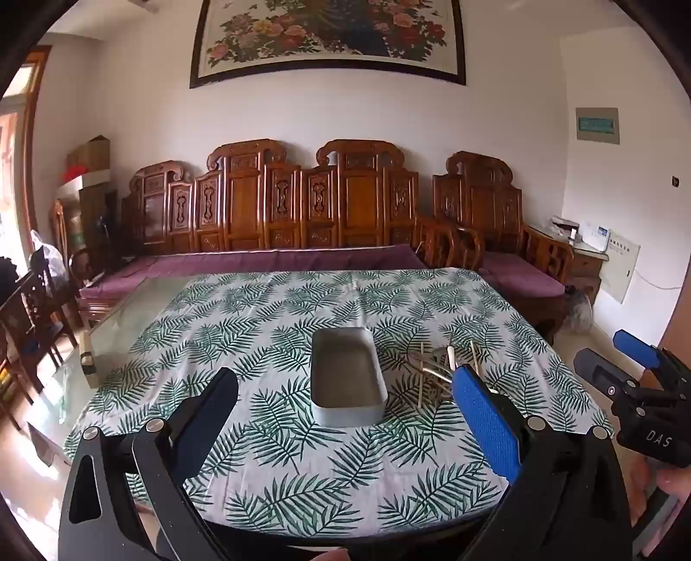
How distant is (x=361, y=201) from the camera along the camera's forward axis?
4.871ft

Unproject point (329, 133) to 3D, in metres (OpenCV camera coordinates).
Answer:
(-0.094, -0.953, 1.378)

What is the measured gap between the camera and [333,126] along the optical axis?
1.356 meters

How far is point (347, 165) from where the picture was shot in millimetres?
1426

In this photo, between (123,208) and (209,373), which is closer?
(209,373)

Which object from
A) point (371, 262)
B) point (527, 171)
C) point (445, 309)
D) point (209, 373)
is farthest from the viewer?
point (527, 171)

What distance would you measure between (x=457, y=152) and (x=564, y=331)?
1.413 metres

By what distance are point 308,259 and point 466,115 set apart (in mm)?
1393

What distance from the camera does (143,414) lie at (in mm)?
357

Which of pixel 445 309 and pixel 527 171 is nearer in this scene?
pixel 445 309

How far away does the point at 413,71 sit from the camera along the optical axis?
116.9 centimetres

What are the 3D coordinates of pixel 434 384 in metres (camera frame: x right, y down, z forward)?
(0.172, 0.175, 0.473)

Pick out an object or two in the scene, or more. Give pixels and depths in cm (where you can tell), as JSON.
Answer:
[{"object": "glass-topped table", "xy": [130, 311]}, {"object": "tablecloth", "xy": [277, 475], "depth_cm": 30.6}]

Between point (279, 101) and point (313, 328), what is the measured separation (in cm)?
143.4

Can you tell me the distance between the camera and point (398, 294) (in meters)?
0.795

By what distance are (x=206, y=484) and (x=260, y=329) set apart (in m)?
0.403

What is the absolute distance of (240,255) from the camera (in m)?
1.420

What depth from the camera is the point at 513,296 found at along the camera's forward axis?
1.071m
